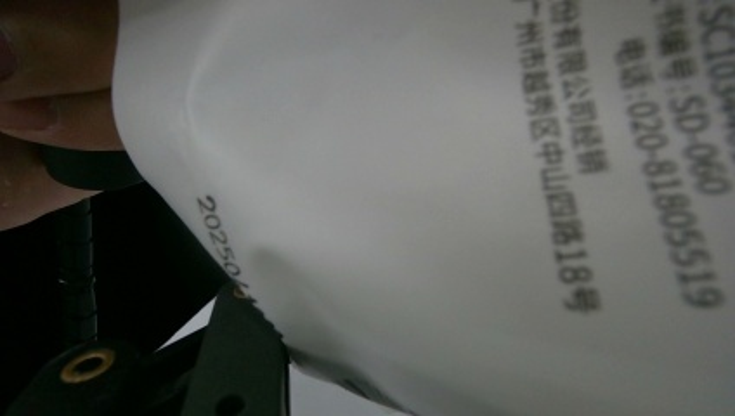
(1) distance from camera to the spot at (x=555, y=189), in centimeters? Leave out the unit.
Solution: 5.0
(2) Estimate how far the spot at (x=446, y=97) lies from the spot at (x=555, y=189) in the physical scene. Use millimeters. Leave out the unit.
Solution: 20
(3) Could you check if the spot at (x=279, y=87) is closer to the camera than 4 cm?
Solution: no
